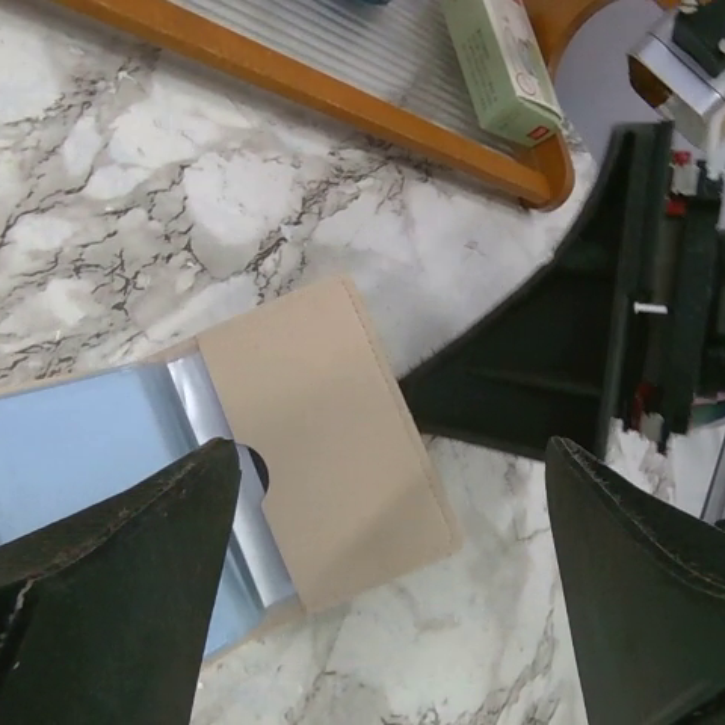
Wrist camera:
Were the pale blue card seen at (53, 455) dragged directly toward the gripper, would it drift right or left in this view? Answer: right
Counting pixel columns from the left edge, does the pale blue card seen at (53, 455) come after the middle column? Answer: no
